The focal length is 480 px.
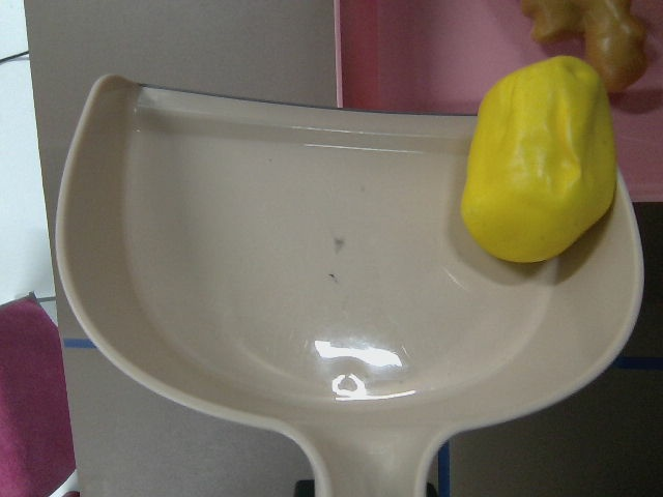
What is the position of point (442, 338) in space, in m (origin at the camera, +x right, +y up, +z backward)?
(0.049, -0.038, -0.212)

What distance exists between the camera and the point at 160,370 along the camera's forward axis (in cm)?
17.2

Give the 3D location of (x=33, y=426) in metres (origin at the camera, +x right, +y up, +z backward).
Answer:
(-0.340, -0.199, -0.546)

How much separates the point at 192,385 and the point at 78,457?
464mm

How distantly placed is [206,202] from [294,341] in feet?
0.257

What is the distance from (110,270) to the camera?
0.201 metres

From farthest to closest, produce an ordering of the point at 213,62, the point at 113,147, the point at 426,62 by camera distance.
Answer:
1. the point at 213,62
2. the point at 426,62
3. the point at 113,147

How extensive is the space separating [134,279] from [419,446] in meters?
0.138

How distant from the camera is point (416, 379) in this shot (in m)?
0.201

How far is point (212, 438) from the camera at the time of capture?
0.488 metres

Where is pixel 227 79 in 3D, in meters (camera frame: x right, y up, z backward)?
(-0.095, 0.156, -0.437)

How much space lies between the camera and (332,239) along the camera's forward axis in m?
0.226

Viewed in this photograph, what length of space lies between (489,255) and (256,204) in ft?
0.370

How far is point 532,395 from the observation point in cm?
17.7

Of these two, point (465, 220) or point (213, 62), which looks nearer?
point (465, 220)

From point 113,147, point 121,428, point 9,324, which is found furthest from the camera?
point 9,324

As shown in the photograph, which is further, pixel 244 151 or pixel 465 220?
pixel 244 151

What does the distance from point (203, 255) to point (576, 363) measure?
162 millimetres

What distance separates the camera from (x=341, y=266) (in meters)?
0.222

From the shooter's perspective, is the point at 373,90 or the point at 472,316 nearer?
the point at 472,316

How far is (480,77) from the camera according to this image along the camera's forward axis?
1.248 ft

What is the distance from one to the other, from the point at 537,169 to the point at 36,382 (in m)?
0.591

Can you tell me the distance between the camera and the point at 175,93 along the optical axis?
239 millimetres
